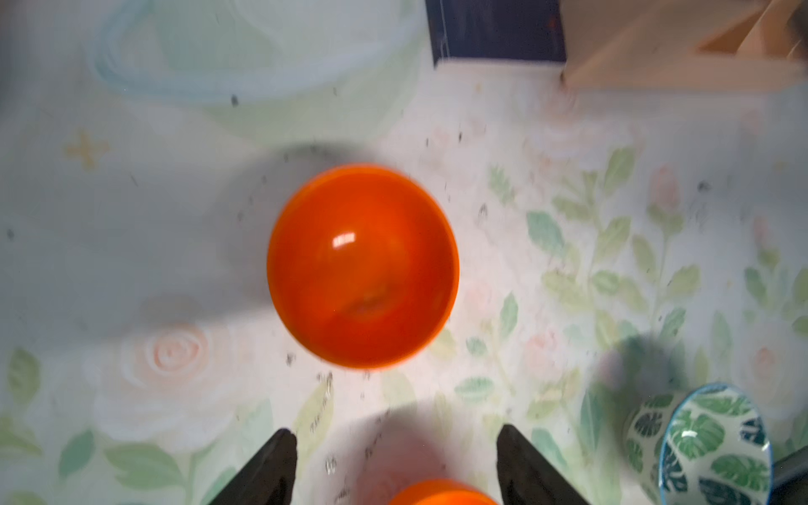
Check whether the leaf-print bowl at (x=697, y=447) sits less than 20 cm away from the jaw tips. Answer yes or no. no
Based on the wrist camera, what up or down move of the end effector aligns it with the dark blue book at (x=475, y=28)? Move 15.1 cm up.
Lateral offset direction of the dark blue book at (x=475, y=28) relative to the TCP: left or right? Going by the photo, right.
After a 40 cm push forward along its pointing axis, is the end effector still shy of the dark blue book at (x=475, y=28)? Answer yes or no. no
